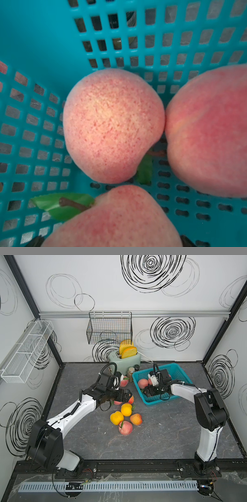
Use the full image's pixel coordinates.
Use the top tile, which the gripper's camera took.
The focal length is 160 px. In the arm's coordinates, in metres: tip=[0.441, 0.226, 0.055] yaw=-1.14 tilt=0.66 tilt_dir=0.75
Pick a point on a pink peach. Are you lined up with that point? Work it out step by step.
Pink peach: at (109, 236)
Spot straight below the gripper: (111, 227)
Error right in the picture: about 0.007 m
Error up in the picture: about 0.008 m, after correcting for the viewing angle (in raw pixels, the point is below the landing spot)
Picture right, in the arm's axes = (cos(yaw), sin(yaw)) = (cos(-1.14), sin(-1.14)) = (0.418, -0.909)
Picture up, in the arm's axes = (-sin(yaw), cos(yaw)) = (0.909, 0.418)
Move = error right * picture right + error up * picture up = 0.007 * (0.418, -0.909) + 0.008 * (0.909, 0.418) = (0.010, -0.003) m
Goal = tip + move = (0.441, 0.226) + (0.010, -0.003) = (0.451, 0.223) m
Distance to move = sqrt(0.010^2 + (-0.003)^2) = 0.010 m
Lined up (within 0.02 m)? 0.010 < 0.02, so yes
